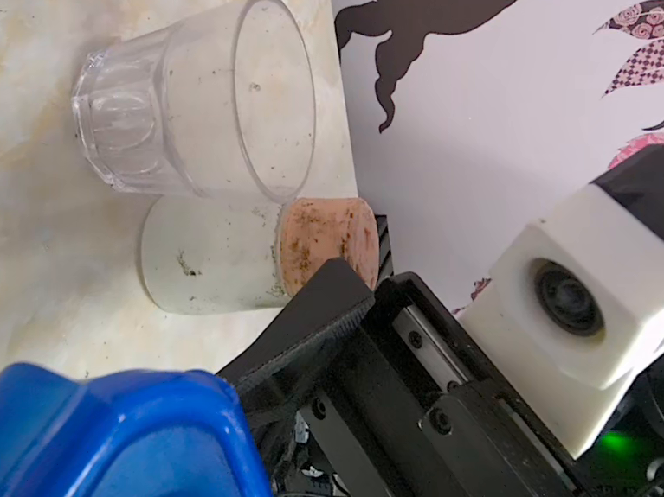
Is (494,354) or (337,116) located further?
(337,116)

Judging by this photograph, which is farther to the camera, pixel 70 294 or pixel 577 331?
pixel 70 294

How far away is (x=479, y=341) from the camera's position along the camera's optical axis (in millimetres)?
206

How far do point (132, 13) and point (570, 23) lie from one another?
0.481 metres

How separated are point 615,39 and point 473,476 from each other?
55.1 centimetres

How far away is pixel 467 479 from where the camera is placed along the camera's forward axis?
0.611 feet

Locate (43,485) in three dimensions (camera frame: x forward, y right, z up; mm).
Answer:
(62, -32, -25)

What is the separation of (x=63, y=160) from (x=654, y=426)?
0.258 m

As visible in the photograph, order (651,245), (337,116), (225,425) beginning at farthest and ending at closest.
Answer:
(337,116) → (651,245) → (225,425)

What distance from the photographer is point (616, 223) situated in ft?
0.445

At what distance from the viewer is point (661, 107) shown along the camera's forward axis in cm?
62.2

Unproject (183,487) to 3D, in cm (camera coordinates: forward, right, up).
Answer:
(8.5, -2.2, -3.3)

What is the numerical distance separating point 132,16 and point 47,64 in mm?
70

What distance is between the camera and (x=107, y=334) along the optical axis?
0.275m

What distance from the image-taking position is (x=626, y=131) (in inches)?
25.17

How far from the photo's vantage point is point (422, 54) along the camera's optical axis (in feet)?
2.192

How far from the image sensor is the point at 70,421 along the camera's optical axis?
0.221 feet
